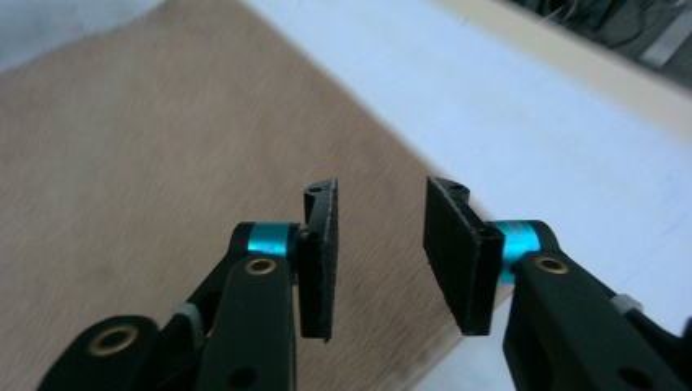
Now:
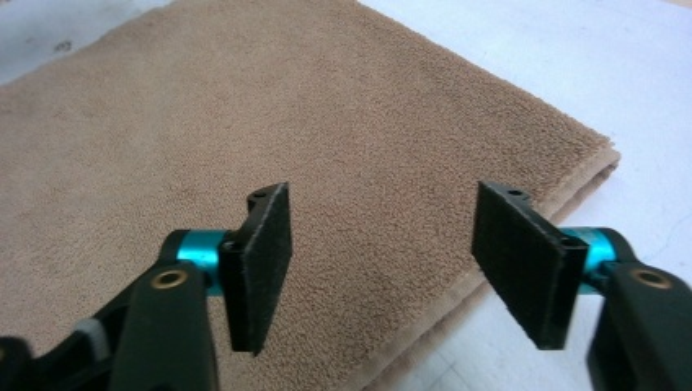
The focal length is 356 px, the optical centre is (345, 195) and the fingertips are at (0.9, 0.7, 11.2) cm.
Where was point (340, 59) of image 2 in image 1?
[283, 125]
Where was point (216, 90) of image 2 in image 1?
[152, 144]
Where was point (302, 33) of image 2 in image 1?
[249, 87]
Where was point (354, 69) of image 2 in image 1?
[296, 139]
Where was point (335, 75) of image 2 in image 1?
[276, 144]
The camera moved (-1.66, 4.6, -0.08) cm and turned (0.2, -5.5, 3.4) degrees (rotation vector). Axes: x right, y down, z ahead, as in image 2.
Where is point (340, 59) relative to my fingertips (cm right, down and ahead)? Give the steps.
In image 1: (283, 125)
Lens distortion: small
Corrected for the turn = (283, 125) rotated by (-0.2, 5.5, -3.4) degrees = (314, 130)
Disparity in y = 130 − 59 = 71 px
Pixels from centre = 130 − 195 = -65 px
Depth = (focal length × move down − pixels from centre × move ahead) ÷ disparity = (356 × 4.6 − (-65) × (-0.08)) ÷ 71 = (1637.6 − 5.2) ÷ 71 = 1632.4 ÷ 71 = 23.0 cm
Right of the camera = (x − centre x) × depth ÷ focal length = (340 − 345) × 23.0 ÷ 356 = -0.3 cm
Down from the camera = (y − centre y) × depth ÷ focal length = (59 − 195) × 23.0 ÷ 356 = -8.8 cm
From the fingertips = (right, down, depth) − fingertips = (-0.3, -8.8, 23.0) − (0.9, 0.7, 11.2) = (-1.2, -9.5, 11.8) cm
Between the fingers? no
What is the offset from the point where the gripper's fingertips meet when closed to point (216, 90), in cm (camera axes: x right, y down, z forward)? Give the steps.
In image 1: (152, 144)
Lens distortion: small
Corrected for the turn = (152, 144) rotated by (-0.2, 5.5, -3.4) degrees = (192, 158)
Disparity in y = 158 − 90 = 68 px
Pixels from centre = 158 − 195 = -37 px
Depth = (focal length × move down − pixels from centre × move ahead) ÷ disparity = (356 × 4.6 − (-37) × (-0.08)) ÷ 68 = (1637.6 − 2.96) ÷ 68 = 1634.64 ÷ 68 = 24.0 cm
Right of the camera = (x − centre x) × depth ÷ focal length = (216 − 345) × 24.0 ÷ 356 = -8.7 cm
Down from the camera = (y − centre y) × depth ÷ focal length = (90 − 195) × 24.0 ÷ 356 = -7.1 cm
From the fingertips = (right, down, depth) − fingertips = (-8.7, -7.1, 24.0) − (0.9, 0.7, 11.2) = (-9.6, -7.8, 12.8) cm
Between the fingers? no
